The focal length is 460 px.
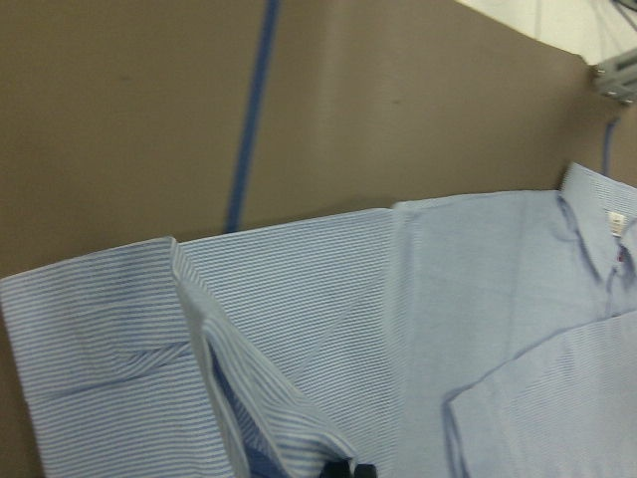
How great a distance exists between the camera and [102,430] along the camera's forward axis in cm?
26.6

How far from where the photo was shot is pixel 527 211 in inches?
17.47

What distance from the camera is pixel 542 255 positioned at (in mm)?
448

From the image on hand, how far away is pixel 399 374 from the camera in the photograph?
1.184 feet

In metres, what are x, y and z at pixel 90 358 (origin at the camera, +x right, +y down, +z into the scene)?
(-0.132, 0.067, 0.267)

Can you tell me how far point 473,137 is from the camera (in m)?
0.422

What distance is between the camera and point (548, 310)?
44.3cm

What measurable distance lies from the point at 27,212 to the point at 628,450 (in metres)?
0.572

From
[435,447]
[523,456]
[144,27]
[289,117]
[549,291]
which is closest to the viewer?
[144,27]

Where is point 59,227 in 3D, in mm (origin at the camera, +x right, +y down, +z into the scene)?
(-150, -8, 267)

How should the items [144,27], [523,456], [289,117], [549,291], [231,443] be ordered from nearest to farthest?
[231,443] < [144,27] < [289,117] < [523,456] < [549,291]

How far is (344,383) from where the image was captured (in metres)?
0.339

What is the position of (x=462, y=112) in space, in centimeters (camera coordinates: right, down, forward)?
(13.0, -11.7, 41.9)

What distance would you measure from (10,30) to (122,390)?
0.720ft

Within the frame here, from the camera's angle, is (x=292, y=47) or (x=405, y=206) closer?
(x=292, y=47)

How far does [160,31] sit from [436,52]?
0.775 ft

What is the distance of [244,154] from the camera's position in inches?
12.68

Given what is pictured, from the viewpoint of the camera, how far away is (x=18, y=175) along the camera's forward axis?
261mm

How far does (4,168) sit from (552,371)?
46.3cm

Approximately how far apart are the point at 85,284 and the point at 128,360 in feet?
0.171

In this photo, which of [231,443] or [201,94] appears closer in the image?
[231,443]

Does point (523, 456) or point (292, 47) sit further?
point (523, 456)

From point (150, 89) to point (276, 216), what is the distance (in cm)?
11.6
